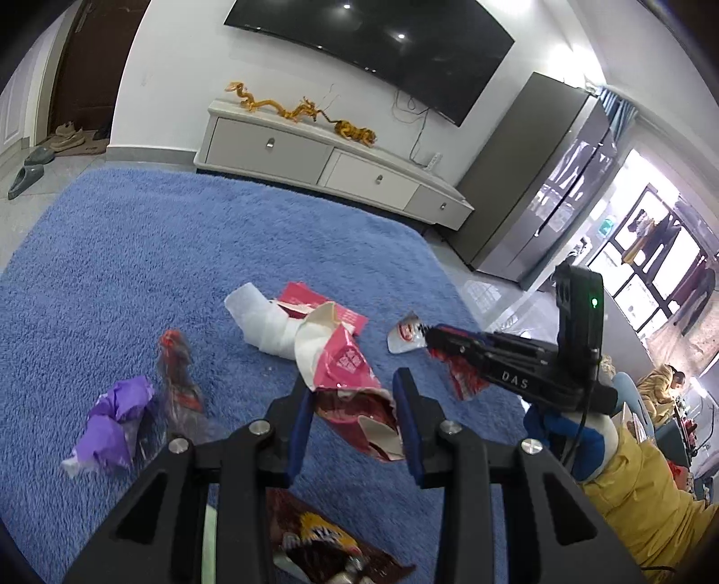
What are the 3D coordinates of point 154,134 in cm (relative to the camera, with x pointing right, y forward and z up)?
(-105.0, 94.1, 88.0)

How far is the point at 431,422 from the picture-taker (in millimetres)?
81

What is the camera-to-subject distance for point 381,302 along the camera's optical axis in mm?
282

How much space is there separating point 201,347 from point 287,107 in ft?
4.823

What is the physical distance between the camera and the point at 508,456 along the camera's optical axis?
0.214ft

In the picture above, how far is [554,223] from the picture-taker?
178.6cm

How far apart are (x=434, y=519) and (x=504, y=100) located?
2.361 m

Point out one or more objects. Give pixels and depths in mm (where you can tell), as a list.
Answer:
- white tissue wad (265, 321): 178 mm
- crumpled pink wrapper (344, 360): 111 mm
- brown snack bag (324, 539)
- blue rug (180, 252): 200 mm
- flat pink packet (306, 299): 212 mm
- blurred clear-and-red wrapper (178, 387)

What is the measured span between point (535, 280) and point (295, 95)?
100.87 inches

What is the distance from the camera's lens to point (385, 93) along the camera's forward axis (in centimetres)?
125.2

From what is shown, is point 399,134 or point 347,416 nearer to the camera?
point 347,416

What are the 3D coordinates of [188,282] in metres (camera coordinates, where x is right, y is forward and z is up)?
(-0.130, 0.186, 0.016)

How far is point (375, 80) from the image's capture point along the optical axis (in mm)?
1165

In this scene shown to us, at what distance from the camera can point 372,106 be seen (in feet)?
4.266

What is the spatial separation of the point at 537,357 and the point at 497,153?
2087mm

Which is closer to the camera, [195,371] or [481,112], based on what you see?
[195,371]

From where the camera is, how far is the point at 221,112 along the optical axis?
2.778 feet

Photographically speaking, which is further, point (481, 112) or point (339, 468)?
point (481, 112)
